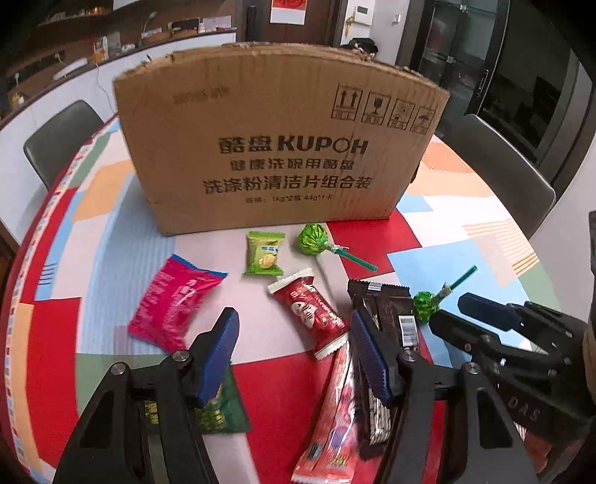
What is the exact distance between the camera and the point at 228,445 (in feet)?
0.34

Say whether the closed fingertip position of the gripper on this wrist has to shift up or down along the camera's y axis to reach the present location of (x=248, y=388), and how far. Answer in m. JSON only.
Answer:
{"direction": "down", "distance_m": 0.054}

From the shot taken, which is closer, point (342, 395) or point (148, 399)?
point (148, 399)

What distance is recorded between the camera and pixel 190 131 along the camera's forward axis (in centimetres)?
11.6

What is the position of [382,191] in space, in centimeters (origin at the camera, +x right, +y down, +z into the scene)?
(7.9, -5.6, 19.2)

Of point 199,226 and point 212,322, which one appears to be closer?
point 212,322

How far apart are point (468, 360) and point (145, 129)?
1.006ft

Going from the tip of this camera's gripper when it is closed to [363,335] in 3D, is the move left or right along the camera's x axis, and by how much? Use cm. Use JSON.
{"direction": "right", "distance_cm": 3.1}

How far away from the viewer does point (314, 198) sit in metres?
0.19

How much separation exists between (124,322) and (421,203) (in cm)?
34.8

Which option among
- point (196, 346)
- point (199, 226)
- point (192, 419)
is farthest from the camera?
point (199, 226)

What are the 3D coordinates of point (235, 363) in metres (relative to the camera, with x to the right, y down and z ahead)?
(-0.041, 0.075, 0.139)

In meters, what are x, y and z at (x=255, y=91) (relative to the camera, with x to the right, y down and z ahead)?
(-0.023, -0.091, 0.104)

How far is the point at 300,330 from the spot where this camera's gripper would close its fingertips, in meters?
0.03

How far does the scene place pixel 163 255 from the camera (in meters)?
0.18

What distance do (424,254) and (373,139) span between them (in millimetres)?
133

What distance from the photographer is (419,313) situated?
6.15 inches

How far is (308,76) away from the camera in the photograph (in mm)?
101

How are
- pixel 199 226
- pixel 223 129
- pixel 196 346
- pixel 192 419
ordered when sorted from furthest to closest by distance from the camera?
pixel 199 226 > pixel 223 129 > pixel 196 346 > pixel 192 419

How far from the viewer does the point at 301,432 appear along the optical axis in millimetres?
115

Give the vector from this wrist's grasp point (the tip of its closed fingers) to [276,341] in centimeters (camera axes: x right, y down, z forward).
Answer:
(-1.3, 2.7, 2.1)

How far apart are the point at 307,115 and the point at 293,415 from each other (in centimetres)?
19.1

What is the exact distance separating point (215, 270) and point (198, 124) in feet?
0.37

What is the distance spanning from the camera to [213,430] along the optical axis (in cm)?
10.4

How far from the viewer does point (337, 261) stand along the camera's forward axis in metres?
0.20

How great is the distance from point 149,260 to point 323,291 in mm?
156

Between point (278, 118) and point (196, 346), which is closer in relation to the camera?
point (196, 346)
